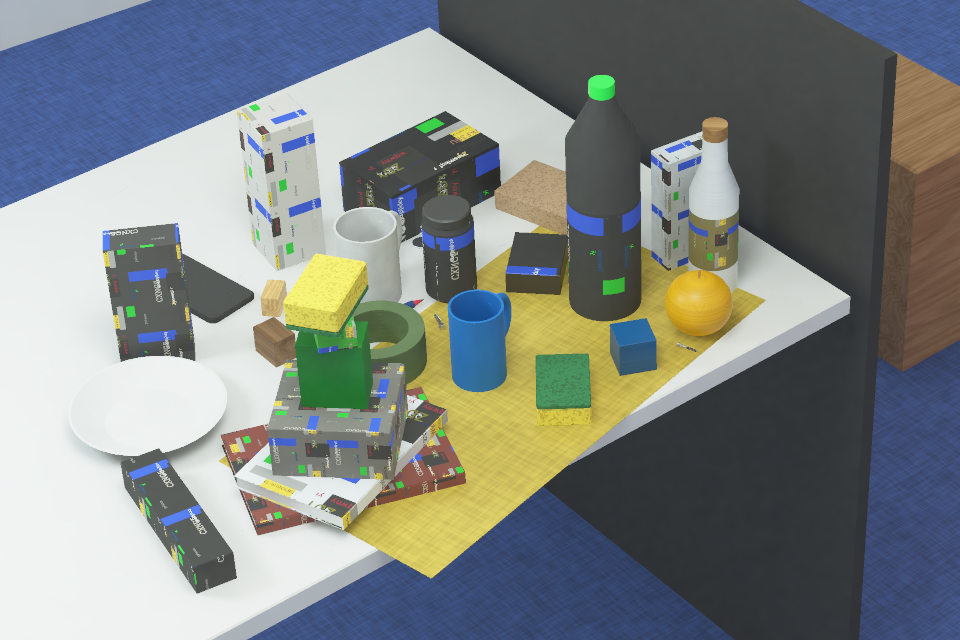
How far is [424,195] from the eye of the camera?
315.7 cm

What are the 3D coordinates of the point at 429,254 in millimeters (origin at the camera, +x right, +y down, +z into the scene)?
(-61, -79, 3022)

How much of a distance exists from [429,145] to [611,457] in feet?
2.361

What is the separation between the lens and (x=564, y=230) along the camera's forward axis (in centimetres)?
316.1

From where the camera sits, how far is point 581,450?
2.828m

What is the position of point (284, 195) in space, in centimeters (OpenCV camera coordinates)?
(-24.0, -15.3, 307.5)

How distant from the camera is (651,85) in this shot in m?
3.248

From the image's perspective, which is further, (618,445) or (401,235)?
(618,445)

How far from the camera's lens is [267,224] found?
3102 mm

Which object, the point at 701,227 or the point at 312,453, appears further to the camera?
the point at 701,227

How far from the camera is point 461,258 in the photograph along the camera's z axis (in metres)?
3.019

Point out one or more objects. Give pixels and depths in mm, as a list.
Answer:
- box (339, 430): 2715 mm

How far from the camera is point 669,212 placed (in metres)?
3.043

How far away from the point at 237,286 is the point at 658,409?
1.839ft

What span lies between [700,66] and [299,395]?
0.728 meters

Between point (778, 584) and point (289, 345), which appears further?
point (778, 584)

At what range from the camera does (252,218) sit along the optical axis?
10.324ft

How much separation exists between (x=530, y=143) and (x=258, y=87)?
168.4cm
